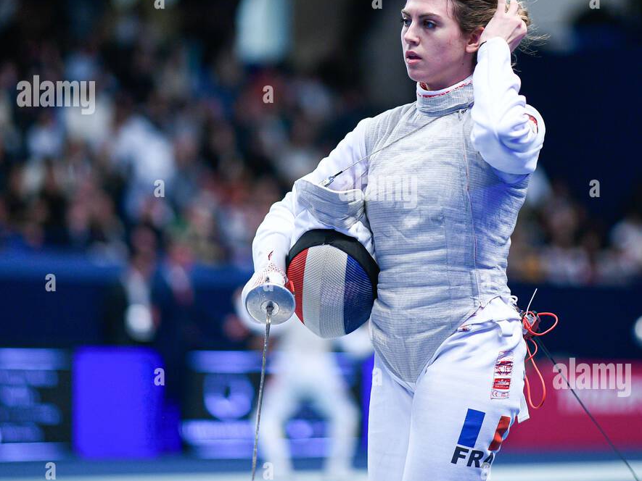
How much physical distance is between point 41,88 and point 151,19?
25.1 feet

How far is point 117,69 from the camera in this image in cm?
2589

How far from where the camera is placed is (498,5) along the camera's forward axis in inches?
241

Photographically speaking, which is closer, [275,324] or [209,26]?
[275,324]

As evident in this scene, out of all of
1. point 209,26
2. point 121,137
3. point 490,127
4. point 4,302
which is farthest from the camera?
point 209,26

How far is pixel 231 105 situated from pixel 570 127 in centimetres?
593

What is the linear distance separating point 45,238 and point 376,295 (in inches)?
558

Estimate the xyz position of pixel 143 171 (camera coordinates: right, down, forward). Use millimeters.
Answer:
(-1669, -653, 23493)

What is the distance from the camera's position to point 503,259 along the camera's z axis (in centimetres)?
612

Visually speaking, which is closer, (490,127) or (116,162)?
(490,127)

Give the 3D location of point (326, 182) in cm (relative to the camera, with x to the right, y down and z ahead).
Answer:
(1, -14, 612)

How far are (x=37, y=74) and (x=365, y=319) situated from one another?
1758 cm

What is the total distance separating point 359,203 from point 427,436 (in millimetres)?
663

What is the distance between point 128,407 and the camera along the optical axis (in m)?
17.8

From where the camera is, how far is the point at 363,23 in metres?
35.0

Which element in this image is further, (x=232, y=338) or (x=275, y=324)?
(x=232, y=338)

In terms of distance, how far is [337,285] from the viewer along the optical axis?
595 centimetres

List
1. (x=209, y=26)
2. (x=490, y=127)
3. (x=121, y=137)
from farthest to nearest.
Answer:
(x=209, y=26) > (x=121, y=137) > (x=490, y=127)

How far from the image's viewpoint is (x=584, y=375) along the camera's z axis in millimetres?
22133

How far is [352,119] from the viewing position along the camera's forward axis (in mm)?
30146

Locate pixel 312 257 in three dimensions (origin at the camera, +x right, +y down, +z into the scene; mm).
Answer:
(-21, 41, 6026)

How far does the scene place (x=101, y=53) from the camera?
84.8ft

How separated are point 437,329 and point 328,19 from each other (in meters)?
29.8
